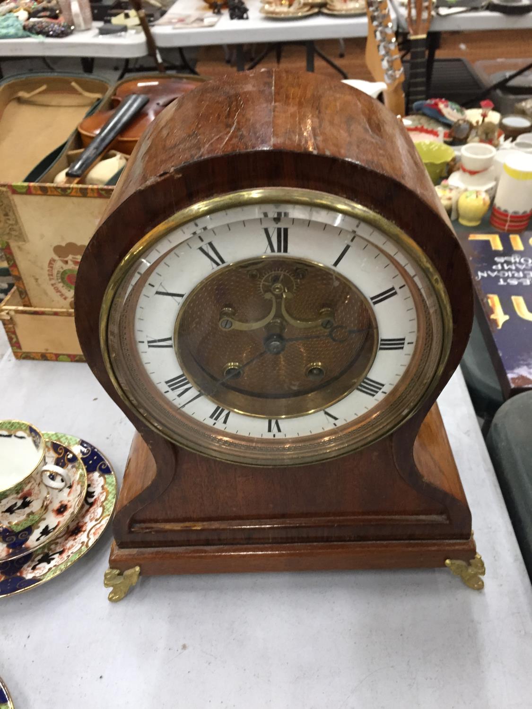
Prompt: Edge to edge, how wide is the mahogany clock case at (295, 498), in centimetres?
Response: approx. 22.2 cm

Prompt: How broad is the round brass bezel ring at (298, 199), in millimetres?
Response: approx. 178 mm

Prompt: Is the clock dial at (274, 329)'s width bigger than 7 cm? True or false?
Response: true

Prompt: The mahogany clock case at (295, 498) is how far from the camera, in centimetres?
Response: approx. 48.8 cm

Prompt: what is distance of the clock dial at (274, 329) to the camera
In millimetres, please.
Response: approx. 441 mm

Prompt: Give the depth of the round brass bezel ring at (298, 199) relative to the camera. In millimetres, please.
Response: approx. 383 mm

